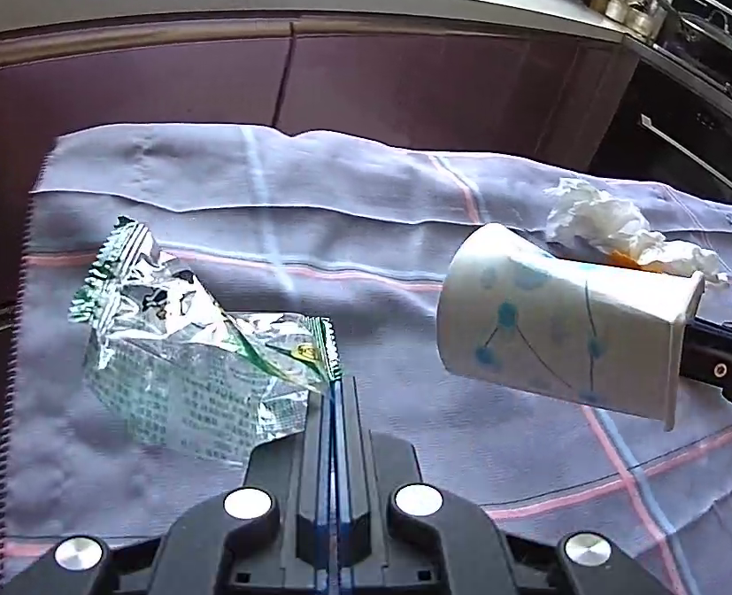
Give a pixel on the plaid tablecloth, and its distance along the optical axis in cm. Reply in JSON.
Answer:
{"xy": [499, 461], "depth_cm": 24.9}

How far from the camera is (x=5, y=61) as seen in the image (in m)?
0.370

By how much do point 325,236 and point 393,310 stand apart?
6.3cm

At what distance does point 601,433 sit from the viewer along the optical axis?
283mm

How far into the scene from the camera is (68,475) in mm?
176

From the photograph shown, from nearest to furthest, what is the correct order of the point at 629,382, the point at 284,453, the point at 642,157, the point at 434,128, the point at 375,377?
1. the point at 284,453
2. the point at 629,382
3. the point at 375,377
4. the point at 434,128
5. the point at 642,157

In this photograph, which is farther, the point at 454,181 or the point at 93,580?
the point at 454,181

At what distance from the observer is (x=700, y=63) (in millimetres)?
1444

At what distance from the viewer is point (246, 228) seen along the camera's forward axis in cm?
30.4

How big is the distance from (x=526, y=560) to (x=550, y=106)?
5.047 feet

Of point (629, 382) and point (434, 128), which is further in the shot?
point (434, 128)

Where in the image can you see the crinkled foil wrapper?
(189, 373)

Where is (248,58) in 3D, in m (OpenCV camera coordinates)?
(-0.135, -0.277, 0.581)

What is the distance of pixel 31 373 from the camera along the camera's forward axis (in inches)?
7.91

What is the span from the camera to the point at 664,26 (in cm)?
157.6

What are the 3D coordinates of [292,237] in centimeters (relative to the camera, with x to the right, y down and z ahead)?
(-4.2, -3.4, 31.1)

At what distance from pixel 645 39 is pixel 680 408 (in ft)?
5.982

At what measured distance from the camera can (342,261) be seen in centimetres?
31.4

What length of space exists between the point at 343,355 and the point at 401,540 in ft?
0.622
